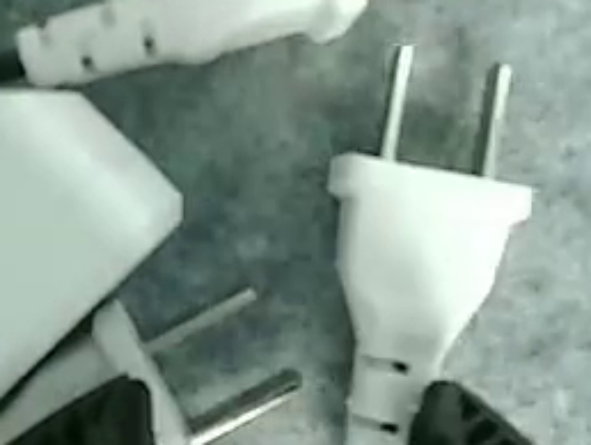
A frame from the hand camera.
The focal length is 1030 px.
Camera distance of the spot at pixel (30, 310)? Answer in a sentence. I'd say 11.5 centimeters.
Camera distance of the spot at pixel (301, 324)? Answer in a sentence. I'd say 14.8 centimeters.
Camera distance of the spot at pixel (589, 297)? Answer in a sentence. I'd say 15.4 centimeters.
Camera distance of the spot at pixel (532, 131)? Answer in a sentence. I'd say 15.2 centimeters.
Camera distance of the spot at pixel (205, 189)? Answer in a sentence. I'd say 14.6 centimeters.
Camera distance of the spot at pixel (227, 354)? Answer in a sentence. I'd say 14.6 centimeters.
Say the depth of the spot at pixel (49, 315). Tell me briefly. Depth: 11.6 centimeters.
